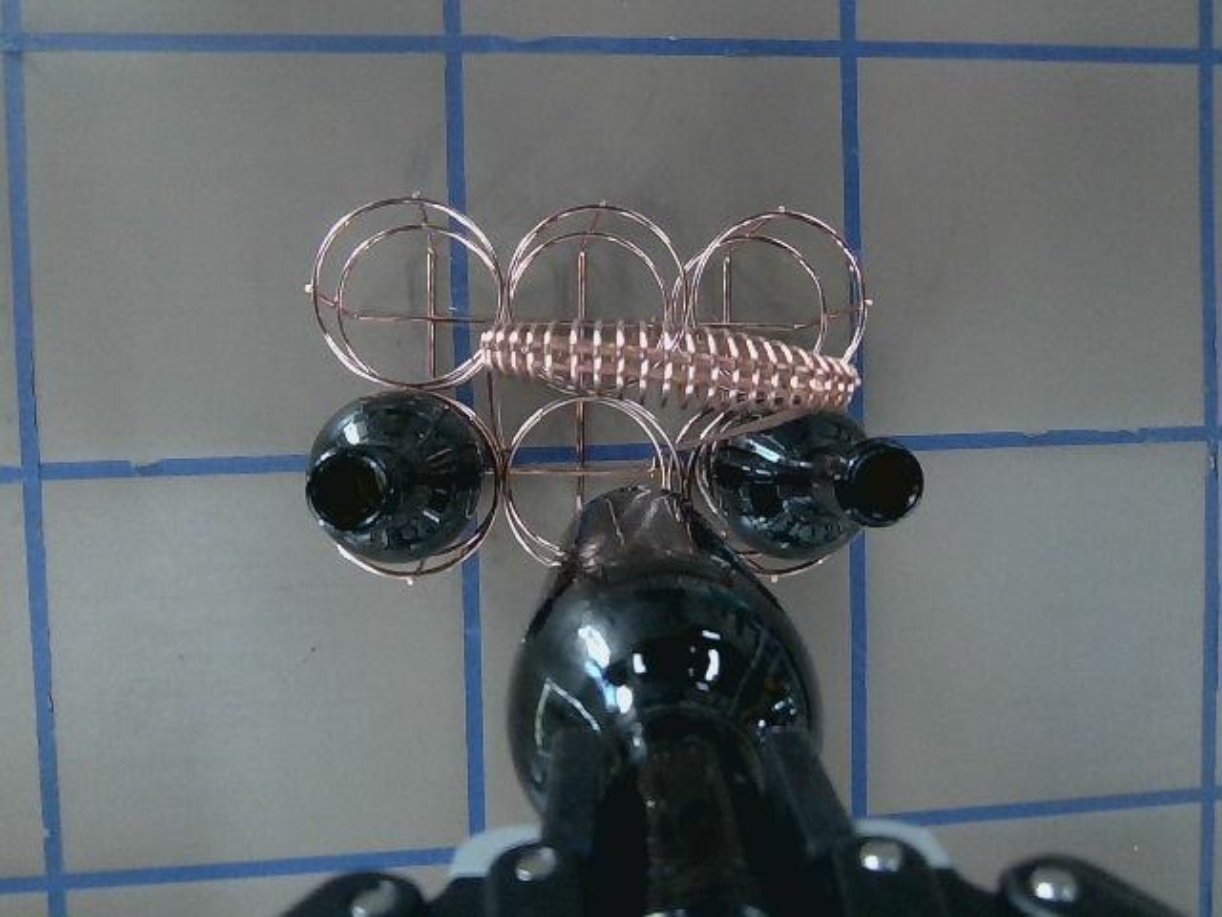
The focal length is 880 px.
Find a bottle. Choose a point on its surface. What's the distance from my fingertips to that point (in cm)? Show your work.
Where the fingertips would meet: at (682, 784), depth ≈ 16.0 cm
Bottle: at (392, 467), depth ≈ 27.4 cm
Ahead = object depth - fingertip depth = 27.4 - 16.0 = 11.4 cm
Right of the fingertips ≈ -8.2 cm
Down from the fingertips ≈ -5.6 cm
Distance = √(ahead² + right² + down²) = √(11.4² + (-8.2)² + (-5.6)²) = 15.1 cm
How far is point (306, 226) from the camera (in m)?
0.509
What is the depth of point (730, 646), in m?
0.185
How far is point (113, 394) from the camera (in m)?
0.502
